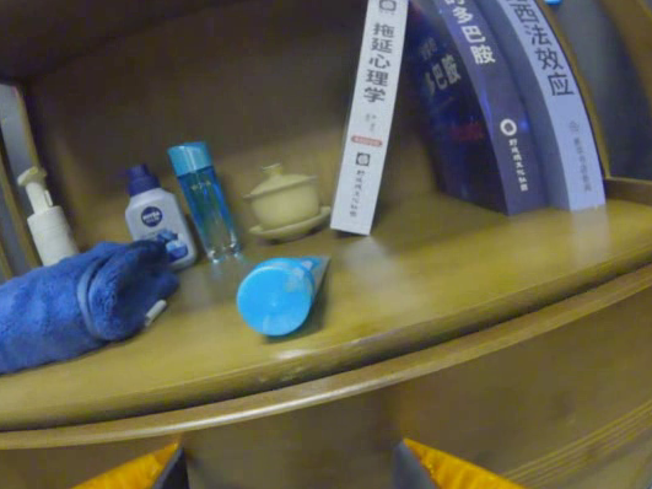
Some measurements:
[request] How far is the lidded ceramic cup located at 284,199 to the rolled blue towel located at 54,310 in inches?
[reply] About 9.2 inches, straight-line.
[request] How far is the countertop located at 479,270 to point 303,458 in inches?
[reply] About 4.8 inches, straight-line.
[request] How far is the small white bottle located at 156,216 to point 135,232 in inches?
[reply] About 1.2 inches, straight-line.
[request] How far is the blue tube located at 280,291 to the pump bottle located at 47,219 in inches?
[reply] About 13.8 inches, straight-line.
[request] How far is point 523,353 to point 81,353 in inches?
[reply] About 9.1 inches, straight-line.
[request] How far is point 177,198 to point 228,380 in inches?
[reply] About 13.9 inches, straight-line.
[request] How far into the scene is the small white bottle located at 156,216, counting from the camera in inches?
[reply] Its depth is about 15.6 inches.
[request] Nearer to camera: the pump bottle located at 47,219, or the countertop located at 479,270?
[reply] The countertop is closer to the camera.
